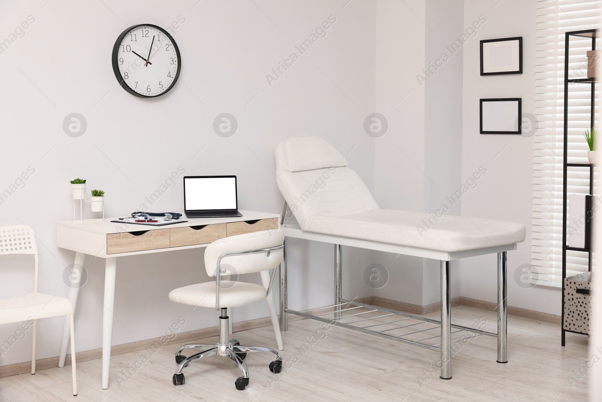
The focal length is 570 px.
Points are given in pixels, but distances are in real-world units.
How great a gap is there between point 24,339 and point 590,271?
10.6ft

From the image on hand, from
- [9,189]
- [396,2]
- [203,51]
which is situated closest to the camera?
[9,189]

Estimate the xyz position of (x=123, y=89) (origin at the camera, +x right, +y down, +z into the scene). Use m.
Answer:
(-0.98, -0.61, 3.15)

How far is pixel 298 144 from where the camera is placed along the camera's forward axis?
3627 millimetres

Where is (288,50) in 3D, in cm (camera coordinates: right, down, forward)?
(-8, -101, 383)

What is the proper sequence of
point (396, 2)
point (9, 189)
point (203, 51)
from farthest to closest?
point (396, 2) > point (203, 51) > point (9, 189)

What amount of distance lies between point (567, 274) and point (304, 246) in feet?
5.73

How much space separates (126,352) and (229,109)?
5.13 ft

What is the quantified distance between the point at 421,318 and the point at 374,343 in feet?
1.29

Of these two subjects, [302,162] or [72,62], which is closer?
[72,62]

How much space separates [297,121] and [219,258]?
159 centimetres

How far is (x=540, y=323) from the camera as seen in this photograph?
377cm

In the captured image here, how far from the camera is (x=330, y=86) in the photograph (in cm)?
407

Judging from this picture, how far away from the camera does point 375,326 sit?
11.5 feet

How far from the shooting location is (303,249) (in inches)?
157

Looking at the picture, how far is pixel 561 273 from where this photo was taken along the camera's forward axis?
3.75 meters

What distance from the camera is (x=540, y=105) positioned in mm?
3771

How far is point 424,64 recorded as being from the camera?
396cm

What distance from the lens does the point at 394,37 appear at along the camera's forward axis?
163 inches

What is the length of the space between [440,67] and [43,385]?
3.17m

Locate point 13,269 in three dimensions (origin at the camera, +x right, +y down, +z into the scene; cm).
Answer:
(-143, 34, 283)

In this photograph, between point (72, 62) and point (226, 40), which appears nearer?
point (72, 62)
